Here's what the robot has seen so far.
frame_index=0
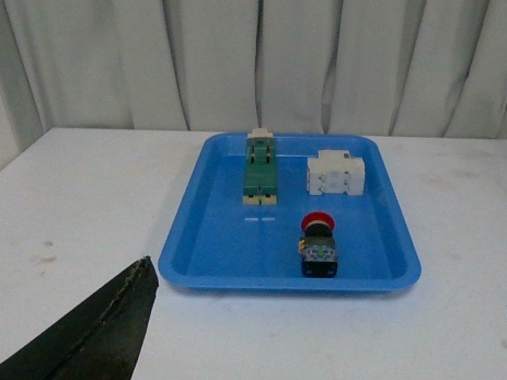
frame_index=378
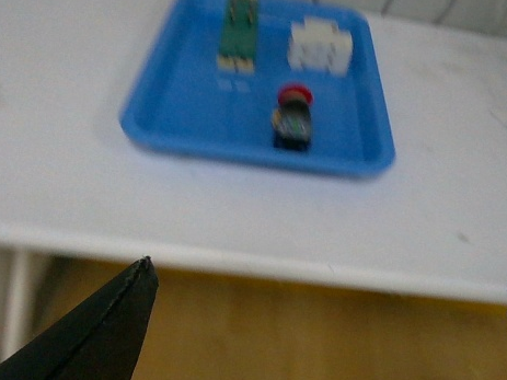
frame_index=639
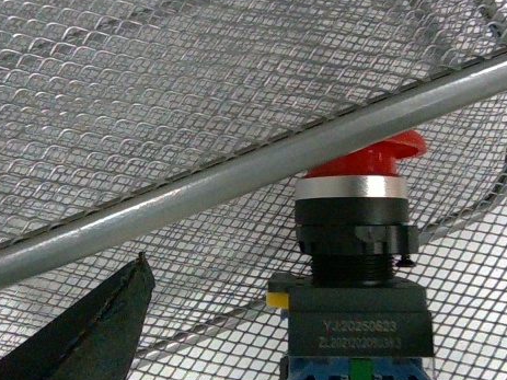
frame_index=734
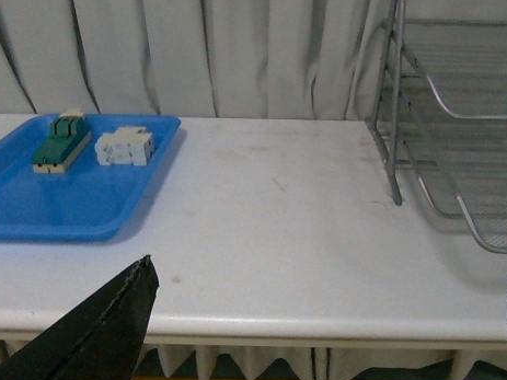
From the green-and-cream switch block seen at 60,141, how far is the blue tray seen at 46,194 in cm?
approx. 10.0 cm
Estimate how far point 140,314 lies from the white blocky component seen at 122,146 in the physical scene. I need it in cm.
approx. 59.5 cm
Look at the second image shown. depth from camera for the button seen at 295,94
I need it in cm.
approx. 45.6 cm
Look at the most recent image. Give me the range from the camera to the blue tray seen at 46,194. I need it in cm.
approx. 61.9 cm
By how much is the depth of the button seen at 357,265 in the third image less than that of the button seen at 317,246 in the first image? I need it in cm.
35.3 cm
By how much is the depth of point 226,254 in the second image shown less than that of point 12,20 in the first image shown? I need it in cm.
30.8 cm
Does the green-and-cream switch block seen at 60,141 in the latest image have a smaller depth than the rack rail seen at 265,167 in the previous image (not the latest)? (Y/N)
N
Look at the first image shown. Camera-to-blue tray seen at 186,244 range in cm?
approx. 49.0 cm
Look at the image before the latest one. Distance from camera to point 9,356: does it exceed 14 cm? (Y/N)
N
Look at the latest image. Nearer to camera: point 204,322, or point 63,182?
point 204,322
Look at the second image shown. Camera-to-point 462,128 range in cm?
approx. 51.5 cm
